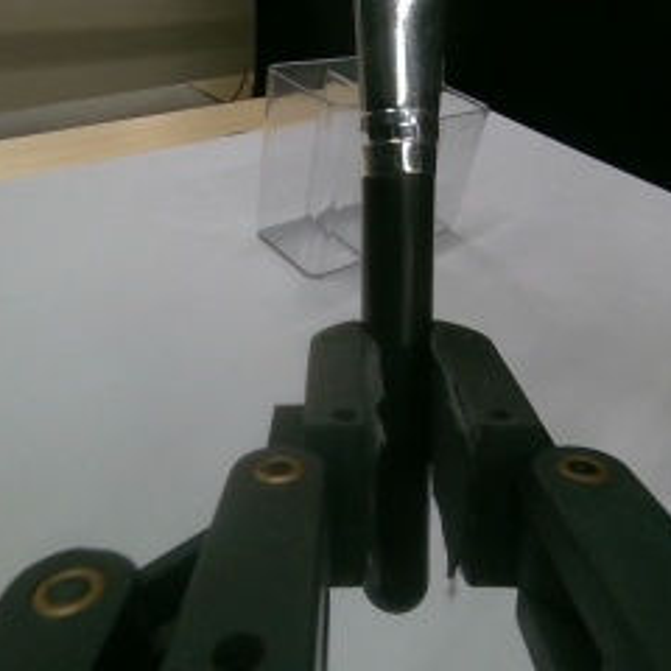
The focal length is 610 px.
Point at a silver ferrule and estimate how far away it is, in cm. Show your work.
Pixel: (398, 68)
Edge pixels: (362, 88), (440, 88)
Span in pixels = 440 - 362 = 78 px
Real span ≈ 1.1 cm
Depth = focal length * real span / span in pixels = 610 * 1.1 / 78 = 8.6 cm
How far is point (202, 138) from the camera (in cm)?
51.5
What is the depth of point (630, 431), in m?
0.292
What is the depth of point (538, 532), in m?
0.067
